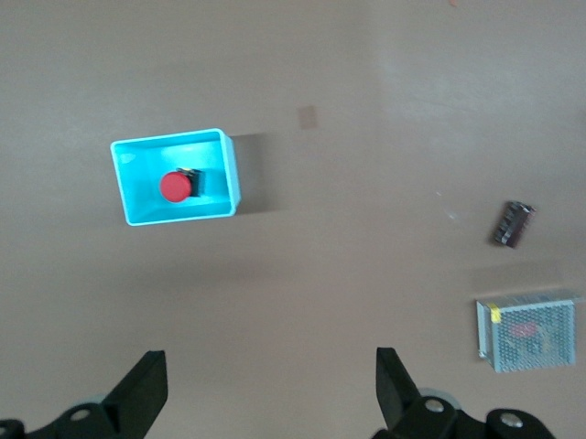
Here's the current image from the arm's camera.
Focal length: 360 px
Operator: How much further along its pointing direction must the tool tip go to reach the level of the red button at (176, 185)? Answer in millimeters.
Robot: 280 millimeters
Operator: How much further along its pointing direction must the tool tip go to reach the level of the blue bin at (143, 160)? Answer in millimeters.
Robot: 350 millimeters
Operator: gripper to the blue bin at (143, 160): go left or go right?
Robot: Left
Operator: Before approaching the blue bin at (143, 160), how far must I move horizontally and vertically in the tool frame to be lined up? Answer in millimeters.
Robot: Left by 207 millimeters; up by 122 millimeters
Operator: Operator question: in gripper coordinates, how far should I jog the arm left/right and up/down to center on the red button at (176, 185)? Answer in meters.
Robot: Left by 0.137 meters; up by 0.085 meters
